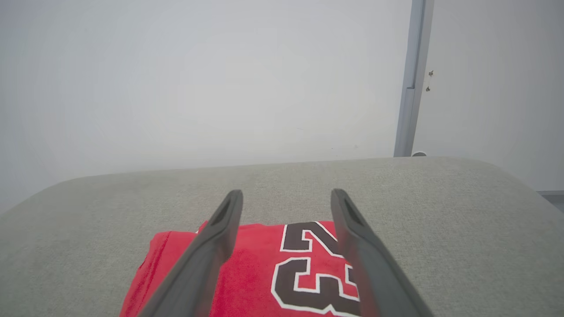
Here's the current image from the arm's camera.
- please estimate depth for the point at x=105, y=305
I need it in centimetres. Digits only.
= 22.9
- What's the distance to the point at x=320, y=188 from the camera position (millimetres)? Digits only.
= 357
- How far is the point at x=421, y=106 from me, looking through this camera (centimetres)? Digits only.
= 56.3
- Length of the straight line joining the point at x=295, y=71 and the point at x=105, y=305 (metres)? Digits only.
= 0.547
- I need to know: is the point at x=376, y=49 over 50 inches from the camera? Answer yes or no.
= No.
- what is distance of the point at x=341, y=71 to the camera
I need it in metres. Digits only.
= 0.539
